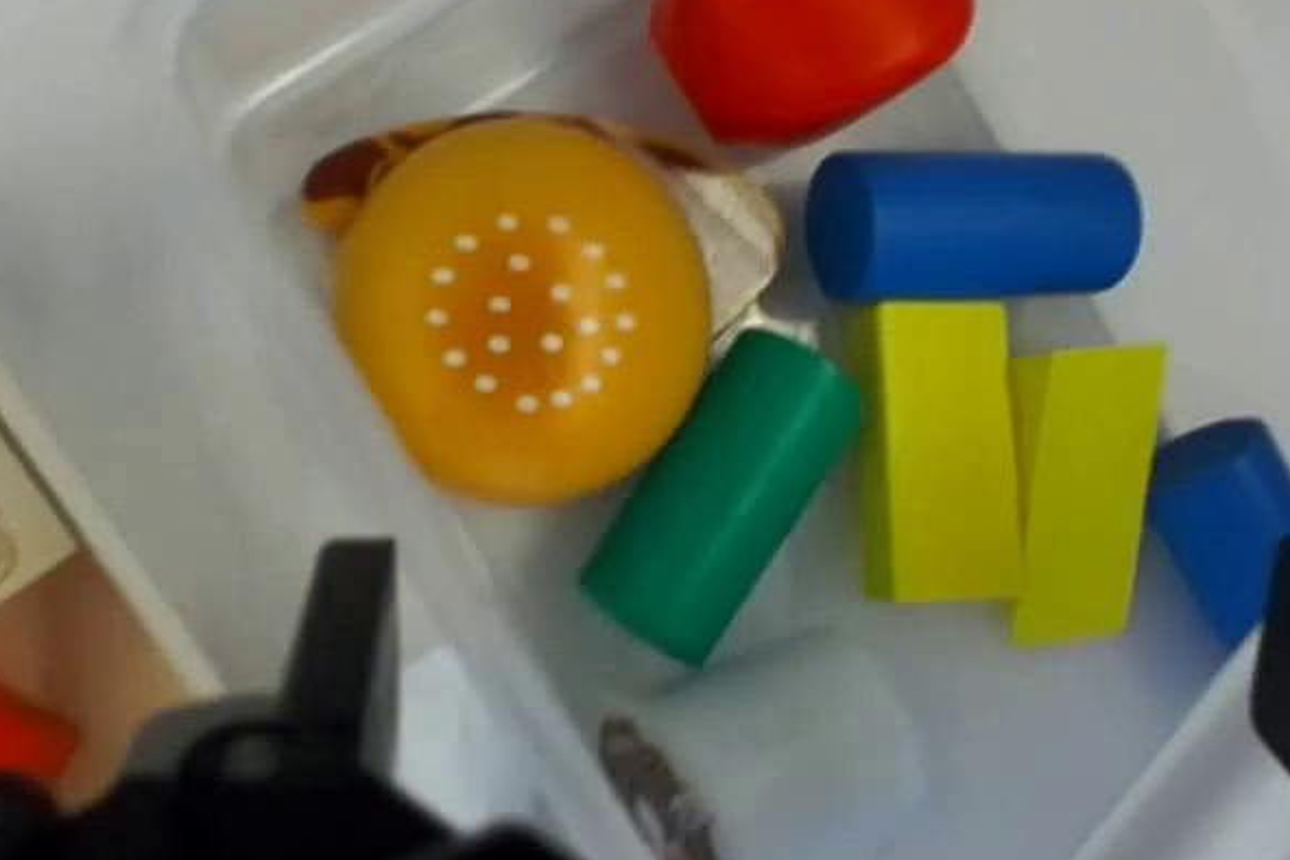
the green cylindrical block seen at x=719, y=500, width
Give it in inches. 1.1
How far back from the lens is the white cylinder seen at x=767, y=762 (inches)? 11.9
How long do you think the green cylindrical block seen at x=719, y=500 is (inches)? 2.5
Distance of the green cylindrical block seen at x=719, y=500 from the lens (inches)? 11.7
